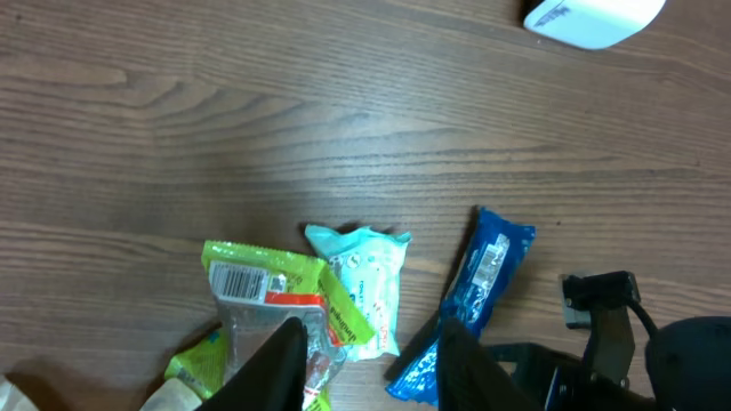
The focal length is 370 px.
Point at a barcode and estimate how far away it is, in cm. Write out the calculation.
Pixel: (237, 280)
Opposite edges: (209, 278), (266, 286)
Span in the image = sqrt((266 - 209)**2 + (286 - 278)**2) = 58 px
Actual span ~ 3.6 cm
Distance = focal length * actual span / span in the image = 370 * 3.6 / 58 = 23.0 cm
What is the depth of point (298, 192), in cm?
31.1
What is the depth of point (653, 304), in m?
0.397
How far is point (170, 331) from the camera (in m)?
0.305
